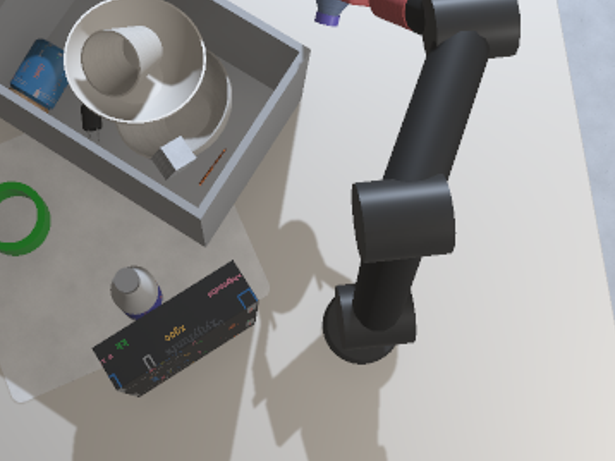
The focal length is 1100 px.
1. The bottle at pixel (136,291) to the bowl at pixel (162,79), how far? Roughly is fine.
roughly 1 foot
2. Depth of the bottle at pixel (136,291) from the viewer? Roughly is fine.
roughly 4 feet
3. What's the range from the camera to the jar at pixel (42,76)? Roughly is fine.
roughly 5 feet
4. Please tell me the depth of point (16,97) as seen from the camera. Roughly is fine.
roughly 4 feet
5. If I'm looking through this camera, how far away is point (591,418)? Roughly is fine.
roughly 5 feet
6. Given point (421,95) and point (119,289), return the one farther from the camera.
point (119,289)
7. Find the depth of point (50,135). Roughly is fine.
roughly 5 feet
